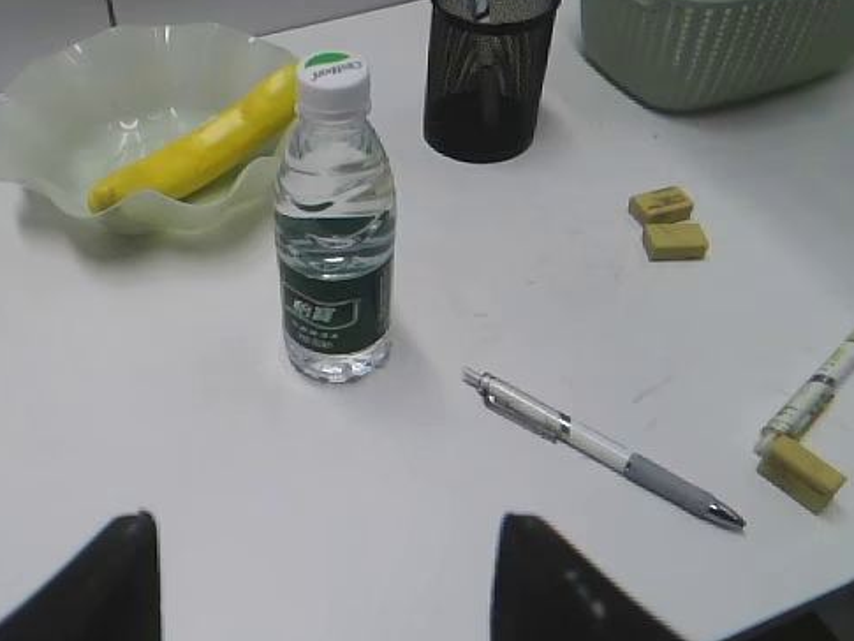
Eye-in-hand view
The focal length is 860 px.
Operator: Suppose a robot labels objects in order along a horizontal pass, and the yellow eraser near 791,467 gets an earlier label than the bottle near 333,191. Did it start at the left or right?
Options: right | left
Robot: right
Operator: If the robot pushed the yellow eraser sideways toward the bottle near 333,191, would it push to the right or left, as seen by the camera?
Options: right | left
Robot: left
